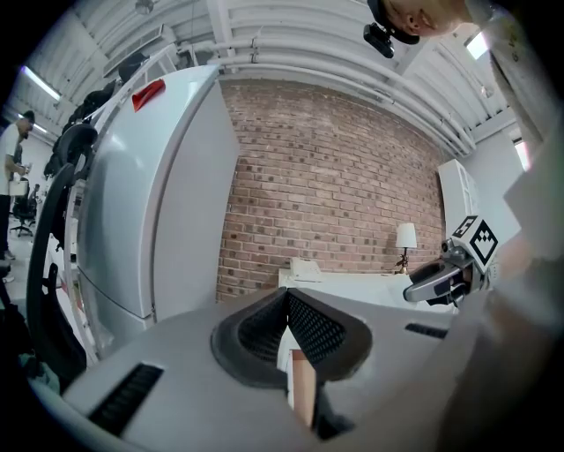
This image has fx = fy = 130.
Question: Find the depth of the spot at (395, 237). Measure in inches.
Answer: 34.5 inches.

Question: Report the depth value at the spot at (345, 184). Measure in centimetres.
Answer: 88.6 centimetres.

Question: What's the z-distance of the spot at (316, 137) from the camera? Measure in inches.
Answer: 35.8 inches.

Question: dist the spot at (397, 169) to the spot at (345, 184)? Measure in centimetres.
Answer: 63.6 centimetres.

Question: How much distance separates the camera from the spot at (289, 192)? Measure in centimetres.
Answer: 85.3 centimetres.

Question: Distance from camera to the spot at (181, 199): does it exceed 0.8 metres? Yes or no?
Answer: No.

